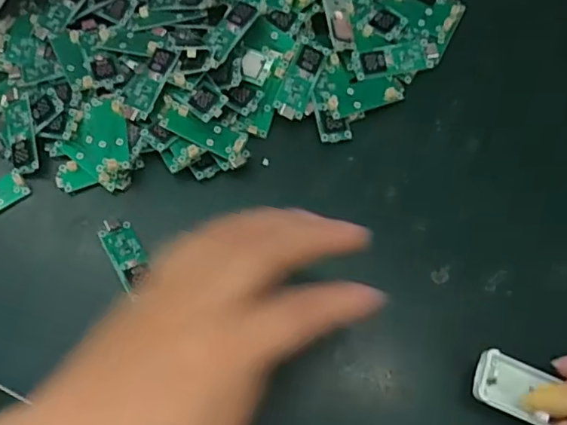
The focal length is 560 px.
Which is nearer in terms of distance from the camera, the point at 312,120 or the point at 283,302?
the point at 283,302

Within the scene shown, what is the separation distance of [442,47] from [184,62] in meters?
0.161

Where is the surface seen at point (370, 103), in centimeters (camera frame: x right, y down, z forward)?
(5.2, -6.6, 34.0)

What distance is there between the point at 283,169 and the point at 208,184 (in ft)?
0.149

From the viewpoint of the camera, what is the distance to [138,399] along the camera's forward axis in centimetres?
20.8

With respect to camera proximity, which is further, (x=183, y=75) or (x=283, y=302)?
(x=183, y=75)

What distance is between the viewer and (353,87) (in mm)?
342

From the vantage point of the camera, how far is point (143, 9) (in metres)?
0.353

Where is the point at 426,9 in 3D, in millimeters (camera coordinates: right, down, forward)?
(91, -130, 363)

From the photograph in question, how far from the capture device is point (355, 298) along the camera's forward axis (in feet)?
0.762

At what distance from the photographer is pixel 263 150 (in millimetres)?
336

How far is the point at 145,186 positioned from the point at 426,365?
190 mm

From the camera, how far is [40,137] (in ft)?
1.082

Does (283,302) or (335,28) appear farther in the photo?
(335,28)

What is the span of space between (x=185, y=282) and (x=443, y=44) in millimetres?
235

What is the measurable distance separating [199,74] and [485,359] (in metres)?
0.214

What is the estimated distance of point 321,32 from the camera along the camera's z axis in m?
0.353

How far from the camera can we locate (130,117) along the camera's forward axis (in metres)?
0.322

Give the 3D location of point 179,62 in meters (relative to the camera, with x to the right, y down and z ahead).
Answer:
(-0.060, -0.087, 0.323)

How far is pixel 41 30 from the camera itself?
0.354 metres

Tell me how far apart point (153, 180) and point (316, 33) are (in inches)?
5.41
